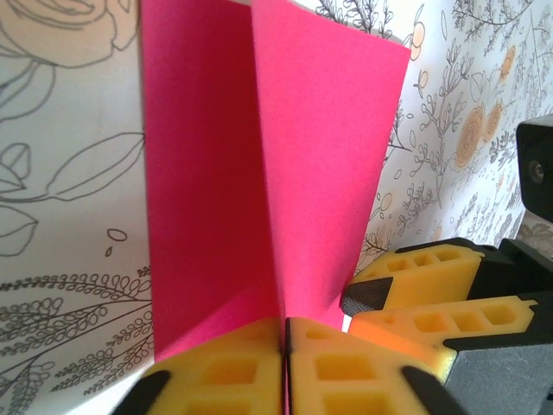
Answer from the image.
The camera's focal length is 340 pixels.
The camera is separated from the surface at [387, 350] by 7.0 centimetres.
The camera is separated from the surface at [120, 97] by 6.3 centimetres.
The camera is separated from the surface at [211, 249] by 8.9 centimetres.
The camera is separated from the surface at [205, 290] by 9.3 centimetres.
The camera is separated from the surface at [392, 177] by 15.3 centimetres.
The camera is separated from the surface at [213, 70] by 7.2 centimetres.
